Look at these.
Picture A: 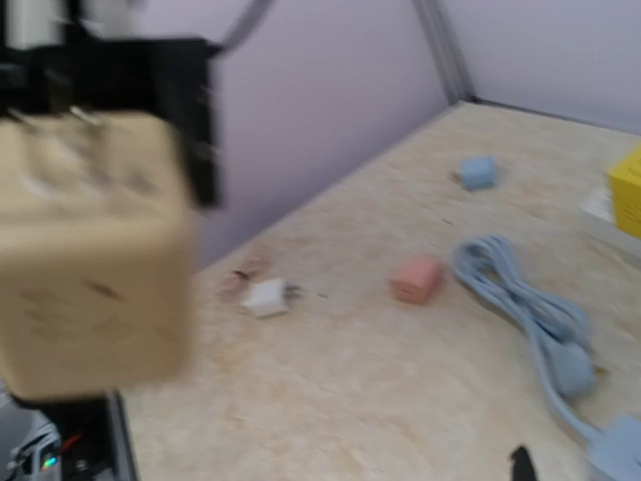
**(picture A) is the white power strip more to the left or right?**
Right.

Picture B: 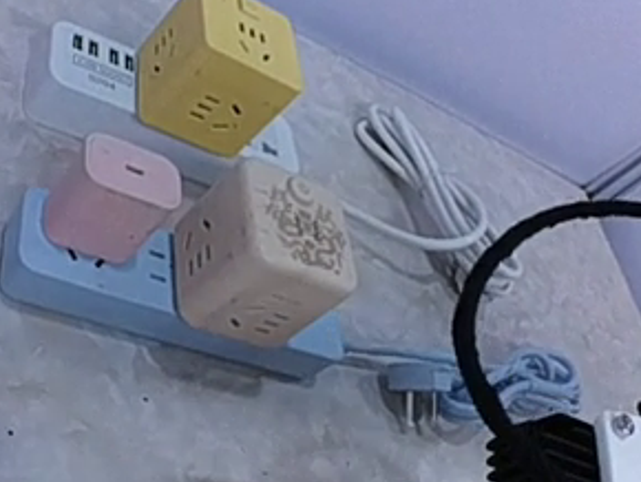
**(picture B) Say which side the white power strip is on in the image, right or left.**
Left.

